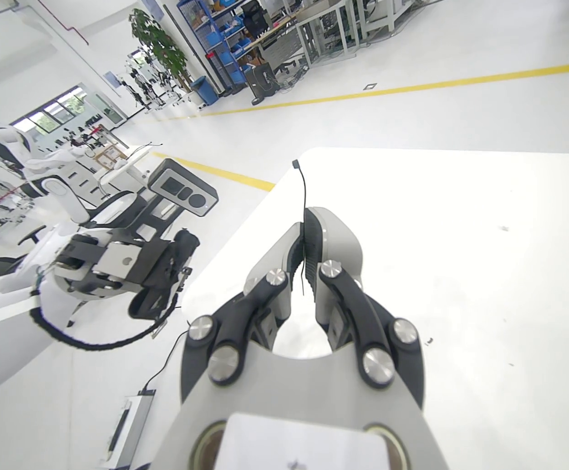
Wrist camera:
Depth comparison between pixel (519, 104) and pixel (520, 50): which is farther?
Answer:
pixel (520, 50)
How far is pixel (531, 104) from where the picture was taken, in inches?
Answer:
41.5 in
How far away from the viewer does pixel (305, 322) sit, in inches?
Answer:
13.9 in
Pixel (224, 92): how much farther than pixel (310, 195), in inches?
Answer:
157.5 in
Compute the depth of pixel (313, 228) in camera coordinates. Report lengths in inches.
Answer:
4.2 in
